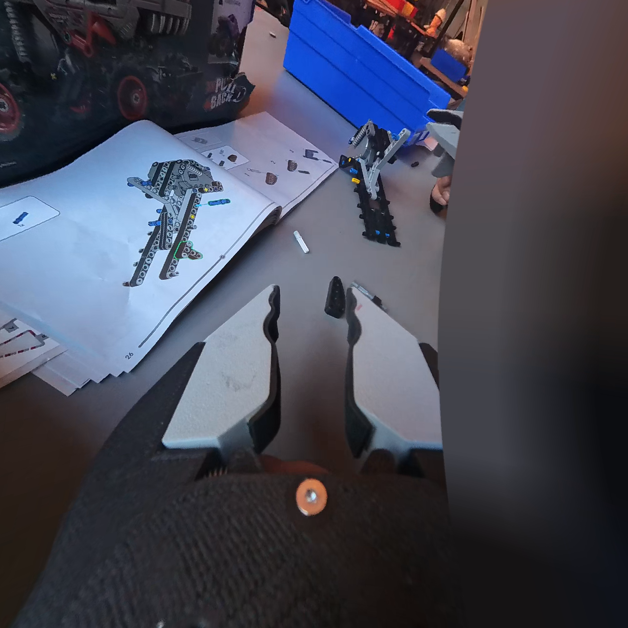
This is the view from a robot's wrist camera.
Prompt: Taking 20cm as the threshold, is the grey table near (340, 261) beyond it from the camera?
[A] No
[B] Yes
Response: [B]

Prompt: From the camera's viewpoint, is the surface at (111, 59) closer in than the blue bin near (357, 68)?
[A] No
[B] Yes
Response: [B]

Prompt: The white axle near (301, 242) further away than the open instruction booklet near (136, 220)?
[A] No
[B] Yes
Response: [B]

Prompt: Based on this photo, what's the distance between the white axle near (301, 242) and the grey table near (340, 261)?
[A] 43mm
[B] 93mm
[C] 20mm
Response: [A]

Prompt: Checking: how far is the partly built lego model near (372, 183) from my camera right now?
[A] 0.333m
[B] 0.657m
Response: [A]

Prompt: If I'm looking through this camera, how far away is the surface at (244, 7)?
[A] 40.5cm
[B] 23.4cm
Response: [B]

